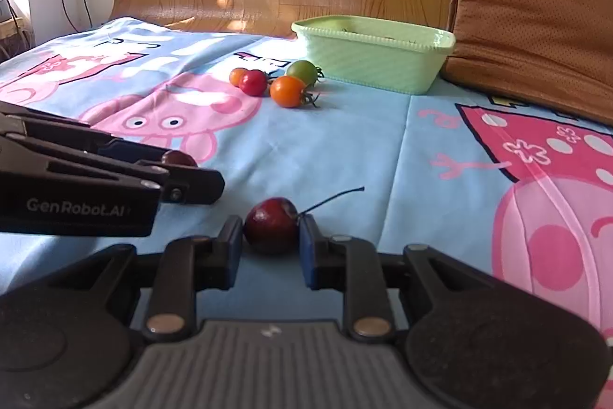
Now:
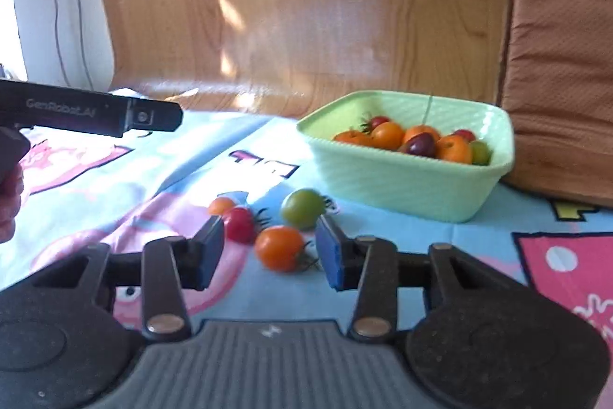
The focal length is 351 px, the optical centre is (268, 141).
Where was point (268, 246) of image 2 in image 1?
[281, 88]
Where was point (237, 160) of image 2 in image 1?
[241, 57]
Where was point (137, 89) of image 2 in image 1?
[138, 18]
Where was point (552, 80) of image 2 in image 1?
[495, 18]
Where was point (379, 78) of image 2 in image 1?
[352, 10]
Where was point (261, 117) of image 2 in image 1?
[255, 36]
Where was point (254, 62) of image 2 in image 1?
out of view
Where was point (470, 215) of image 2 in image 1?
[423, 90]
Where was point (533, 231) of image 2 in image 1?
[472, 105]
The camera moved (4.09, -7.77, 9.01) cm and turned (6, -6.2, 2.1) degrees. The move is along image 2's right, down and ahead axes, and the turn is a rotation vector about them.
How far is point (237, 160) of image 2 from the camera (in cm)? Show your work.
Same point in image 1: (241, 57)
Lens distortion: small
Without the rotation = (241, 57) rotated by (-6, 6.2, -2.1) degrees = (277, 96)
Disparity in y = 96 - 160 = -64 px
Pixels from centre = 96 - 141 = -45 px
Depth = (focal length * move down - pixels from centre * move ahead) / disparity = (351 * (-7.77) - (-45) * 9.01) / (-64) = (-2727.27 - (-405.45)) / (-64) = -2321.82 / (-64) = 36.3 cm
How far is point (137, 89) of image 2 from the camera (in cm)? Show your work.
Same point in image 1: (138, 18)
Lens distortion: too large to triangulate
Estimated depth: about 65.0 cm
